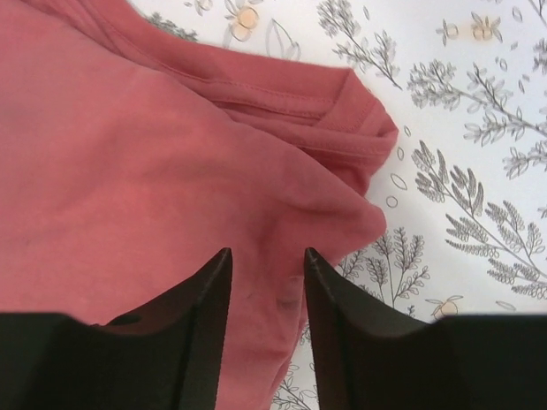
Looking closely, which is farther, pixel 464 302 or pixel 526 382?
pixel 464 302

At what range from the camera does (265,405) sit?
0.618ft

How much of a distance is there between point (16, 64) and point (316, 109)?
157 mm

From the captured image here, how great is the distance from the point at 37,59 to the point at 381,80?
0.580 ft

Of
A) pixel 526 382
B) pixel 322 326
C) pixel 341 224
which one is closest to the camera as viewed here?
pixel 526 382

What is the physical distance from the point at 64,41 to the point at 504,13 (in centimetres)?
21.9

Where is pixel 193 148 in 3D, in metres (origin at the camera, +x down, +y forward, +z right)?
(-0.025, 0.154, -0.035)

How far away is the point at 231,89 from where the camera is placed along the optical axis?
0.18m

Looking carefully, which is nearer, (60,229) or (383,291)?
(60,229)

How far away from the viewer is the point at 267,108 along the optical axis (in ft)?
0.59

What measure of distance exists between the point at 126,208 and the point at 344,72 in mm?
129

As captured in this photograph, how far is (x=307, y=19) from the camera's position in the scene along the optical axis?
18.2 cm

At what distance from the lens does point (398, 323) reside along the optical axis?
0.07 meters

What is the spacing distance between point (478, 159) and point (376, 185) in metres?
0.05

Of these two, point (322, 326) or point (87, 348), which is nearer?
point (87, 348)

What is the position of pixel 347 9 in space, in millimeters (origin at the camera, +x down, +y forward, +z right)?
(-101, 179, 38)

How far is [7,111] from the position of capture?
0.17 m

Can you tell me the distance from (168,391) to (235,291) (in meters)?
0.12

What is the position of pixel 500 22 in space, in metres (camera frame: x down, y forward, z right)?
(-0.090, 0.171, 0.112)

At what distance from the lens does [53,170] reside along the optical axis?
169mm

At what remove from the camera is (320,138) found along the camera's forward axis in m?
0.17

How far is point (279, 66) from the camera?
18.0 centimetres

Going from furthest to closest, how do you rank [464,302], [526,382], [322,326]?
[464,302] > [322,326] > [526,382]
